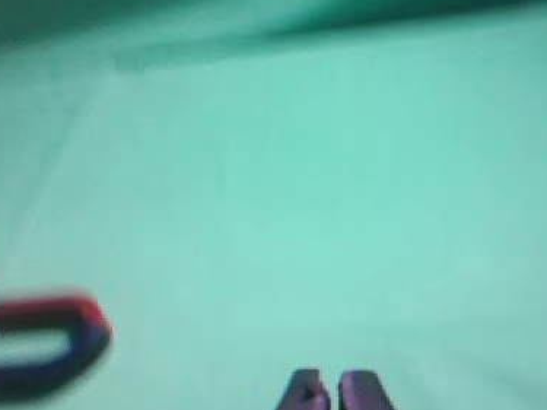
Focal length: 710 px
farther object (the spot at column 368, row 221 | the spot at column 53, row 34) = the spot at column 53, row 34
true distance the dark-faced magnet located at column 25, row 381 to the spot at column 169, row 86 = 27.2 cm
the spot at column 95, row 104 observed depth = 58.8 cm
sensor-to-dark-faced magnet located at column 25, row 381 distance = 39.5 cm
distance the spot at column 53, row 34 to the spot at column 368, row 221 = 35.3 cm
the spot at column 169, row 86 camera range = 58.4 cm
